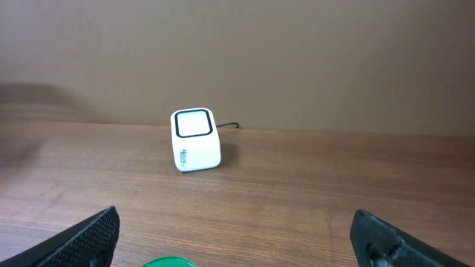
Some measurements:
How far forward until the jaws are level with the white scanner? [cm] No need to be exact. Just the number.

35

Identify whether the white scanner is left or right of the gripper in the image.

left

